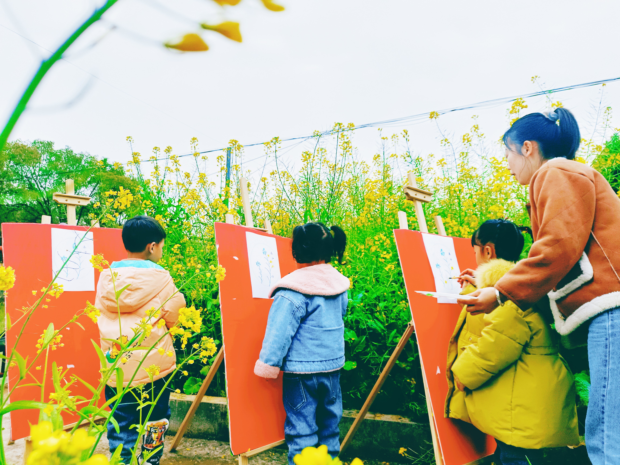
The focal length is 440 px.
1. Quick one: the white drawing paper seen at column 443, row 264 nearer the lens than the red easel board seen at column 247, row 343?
no
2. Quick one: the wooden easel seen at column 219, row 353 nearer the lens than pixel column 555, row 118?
no
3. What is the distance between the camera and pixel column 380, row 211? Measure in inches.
Close to 140.6 in.
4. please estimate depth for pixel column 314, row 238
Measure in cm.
Pixel column 314, row 238 sits about 217.2 cm away.
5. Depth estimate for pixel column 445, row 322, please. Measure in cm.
About 223.2 cm.
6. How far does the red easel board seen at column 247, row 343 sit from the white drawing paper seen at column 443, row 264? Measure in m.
About 1.137 m.
